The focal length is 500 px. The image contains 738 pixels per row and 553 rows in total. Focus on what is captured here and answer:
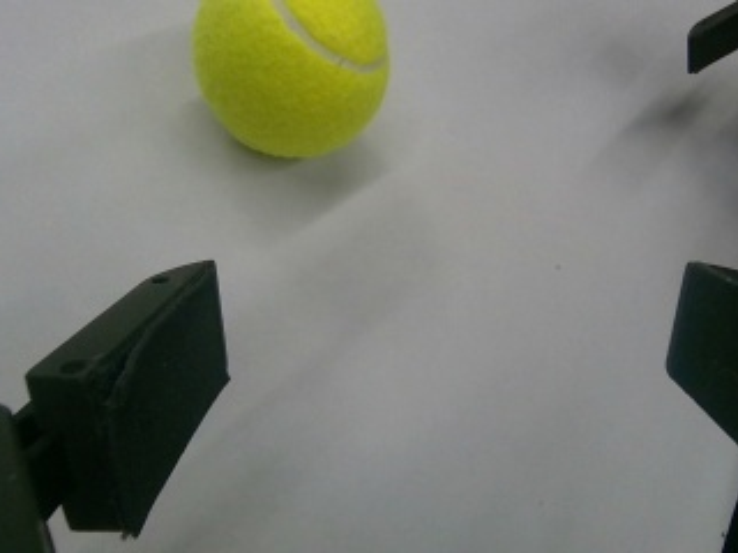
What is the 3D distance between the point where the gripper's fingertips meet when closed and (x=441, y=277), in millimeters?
83

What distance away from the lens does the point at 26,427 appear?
6.5 cm

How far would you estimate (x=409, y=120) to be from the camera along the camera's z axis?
0.737ft

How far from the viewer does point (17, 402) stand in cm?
13.8

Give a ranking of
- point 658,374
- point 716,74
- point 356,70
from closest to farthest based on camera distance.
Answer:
1. point 356,70
2. point 658,374
3. point 716,74

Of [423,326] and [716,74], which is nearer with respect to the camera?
[423,326]

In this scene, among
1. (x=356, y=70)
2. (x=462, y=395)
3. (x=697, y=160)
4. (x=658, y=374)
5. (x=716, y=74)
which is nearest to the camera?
(x=356, y=70)

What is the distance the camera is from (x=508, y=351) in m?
0.189

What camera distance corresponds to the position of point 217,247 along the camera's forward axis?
0.565 ft

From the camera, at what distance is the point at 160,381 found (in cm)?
7.6

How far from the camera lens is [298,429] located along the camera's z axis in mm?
155

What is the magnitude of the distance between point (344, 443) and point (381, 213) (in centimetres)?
8.9

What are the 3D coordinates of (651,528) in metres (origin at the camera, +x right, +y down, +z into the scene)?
(0.102, 0.091, 0.175)

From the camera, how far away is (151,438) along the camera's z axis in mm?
74

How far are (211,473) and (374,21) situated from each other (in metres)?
0.145

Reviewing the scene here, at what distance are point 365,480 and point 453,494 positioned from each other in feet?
0.098

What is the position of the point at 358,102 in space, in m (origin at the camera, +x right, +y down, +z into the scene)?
(-0.003, -0.056, 0.161)

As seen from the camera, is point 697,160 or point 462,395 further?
point 697,160

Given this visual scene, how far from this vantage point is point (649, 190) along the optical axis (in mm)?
256

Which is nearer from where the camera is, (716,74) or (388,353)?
(388,353)

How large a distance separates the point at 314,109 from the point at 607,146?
0.180 m

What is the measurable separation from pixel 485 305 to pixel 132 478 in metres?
0.148

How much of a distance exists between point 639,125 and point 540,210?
0.357 ft

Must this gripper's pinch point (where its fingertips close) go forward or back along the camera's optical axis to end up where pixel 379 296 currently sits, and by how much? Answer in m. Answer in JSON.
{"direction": "forward", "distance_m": 0.071}

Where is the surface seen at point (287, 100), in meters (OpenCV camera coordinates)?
(-0.025, -0.053, 0.152)

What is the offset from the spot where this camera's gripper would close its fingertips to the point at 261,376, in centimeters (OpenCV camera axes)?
(-4.9, 2.5, 4.7)

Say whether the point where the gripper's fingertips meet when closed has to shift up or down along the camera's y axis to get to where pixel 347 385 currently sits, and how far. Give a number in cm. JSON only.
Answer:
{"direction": "down", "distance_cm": 3.0}
